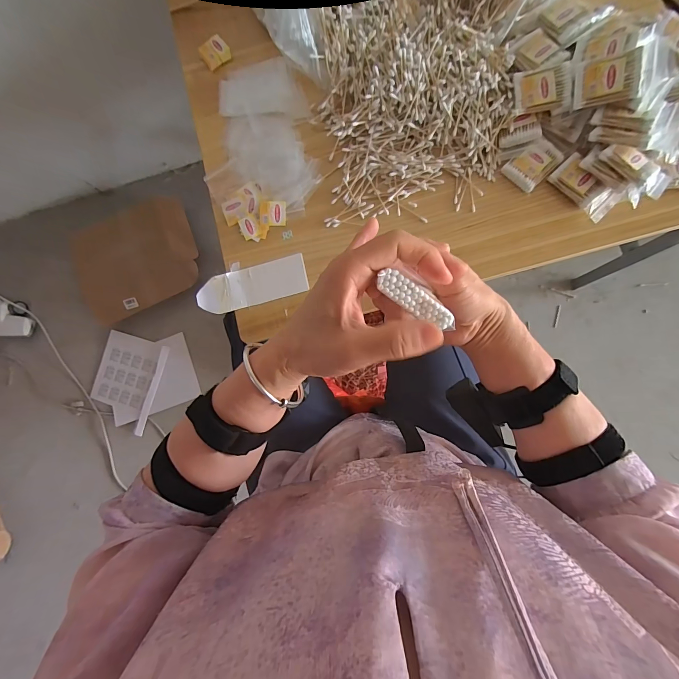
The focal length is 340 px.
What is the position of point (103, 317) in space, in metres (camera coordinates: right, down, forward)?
(-0.775, -0.074, 1.114)

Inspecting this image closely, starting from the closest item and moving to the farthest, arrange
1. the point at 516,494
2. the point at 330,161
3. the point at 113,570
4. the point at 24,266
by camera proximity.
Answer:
the point at 113,570
the point at 516,494
the point at 330,161
the point at 24,266

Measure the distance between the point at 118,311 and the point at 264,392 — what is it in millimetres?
1064

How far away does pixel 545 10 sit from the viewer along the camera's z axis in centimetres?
50.5

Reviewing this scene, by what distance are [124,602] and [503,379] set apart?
0.33 m

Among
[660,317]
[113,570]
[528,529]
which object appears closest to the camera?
[528,529]

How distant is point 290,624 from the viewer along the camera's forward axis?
0.536 ft

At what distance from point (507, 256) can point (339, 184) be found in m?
0.29

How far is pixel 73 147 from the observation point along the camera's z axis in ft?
3.34

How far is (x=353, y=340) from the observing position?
8.12 inches

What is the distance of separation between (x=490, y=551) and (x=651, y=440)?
103.4cm

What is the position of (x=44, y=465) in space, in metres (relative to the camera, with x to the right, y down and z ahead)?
(-0.977, 0.415, 1.124)

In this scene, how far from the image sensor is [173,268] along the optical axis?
1067mm

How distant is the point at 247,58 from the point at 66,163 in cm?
80.9

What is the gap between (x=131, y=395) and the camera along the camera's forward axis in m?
1.10

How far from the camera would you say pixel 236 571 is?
21.3 centimetres

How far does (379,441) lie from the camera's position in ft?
1.29

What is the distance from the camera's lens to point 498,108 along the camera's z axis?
505mm

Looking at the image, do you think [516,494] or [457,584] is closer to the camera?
[457,584]

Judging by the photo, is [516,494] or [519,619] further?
[516,494]

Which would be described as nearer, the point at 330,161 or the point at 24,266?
the point at 330,161

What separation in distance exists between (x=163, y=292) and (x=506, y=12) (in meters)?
1.04

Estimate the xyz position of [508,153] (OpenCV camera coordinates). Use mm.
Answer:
(266, -293, 531)
